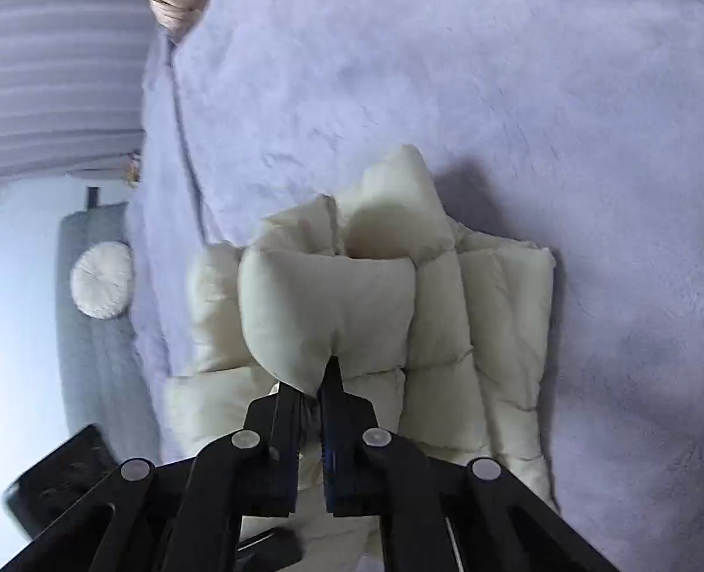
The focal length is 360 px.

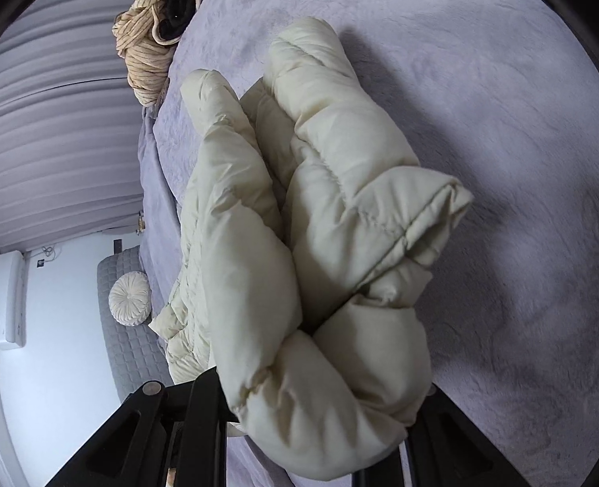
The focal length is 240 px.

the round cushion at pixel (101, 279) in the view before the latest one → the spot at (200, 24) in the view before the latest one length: 128.5 centimeters.
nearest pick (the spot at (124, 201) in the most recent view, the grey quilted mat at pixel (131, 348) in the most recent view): The grey quilted mat at pixel (131, 348) in the most recent view.
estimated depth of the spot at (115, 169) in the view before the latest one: 189.2 centimeters.
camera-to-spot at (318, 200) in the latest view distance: 7.0 centimeters.
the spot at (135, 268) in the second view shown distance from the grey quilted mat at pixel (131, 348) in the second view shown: 58.8 centimeters.
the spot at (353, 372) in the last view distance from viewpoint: 5.4 centimeters.
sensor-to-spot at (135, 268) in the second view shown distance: 145.7 centimeters.
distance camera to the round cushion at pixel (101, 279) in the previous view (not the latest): 132.3 centimeters.
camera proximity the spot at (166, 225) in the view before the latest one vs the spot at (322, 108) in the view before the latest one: The spot at (322, 108) in the view before the latest one.
